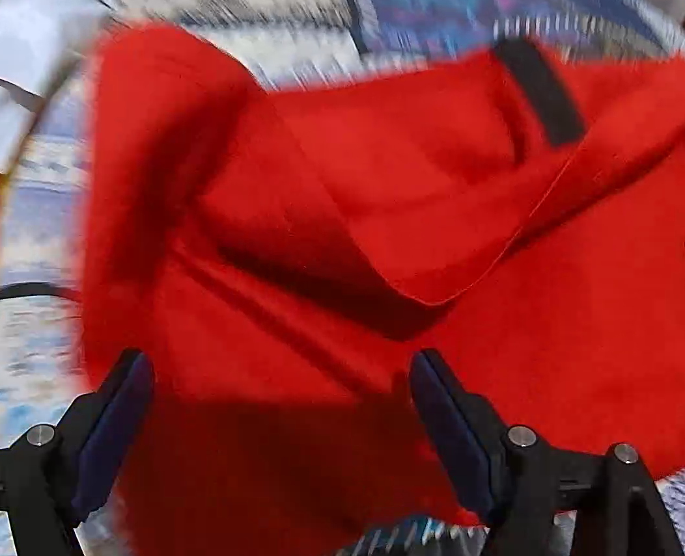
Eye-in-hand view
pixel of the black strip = column 540, row 90
